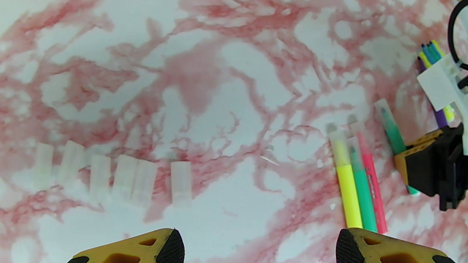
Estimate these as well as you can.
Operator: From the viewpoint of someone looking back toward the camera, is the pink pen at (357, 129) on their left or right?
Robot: left
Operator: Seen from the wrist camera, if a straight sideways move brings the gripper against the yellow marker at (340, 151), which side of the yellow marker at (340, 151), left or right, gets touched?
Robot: left
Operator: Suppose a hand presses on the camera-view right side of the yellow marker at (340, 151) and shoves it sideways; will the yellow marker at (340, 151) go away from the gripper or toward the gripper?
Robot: toward the gripper
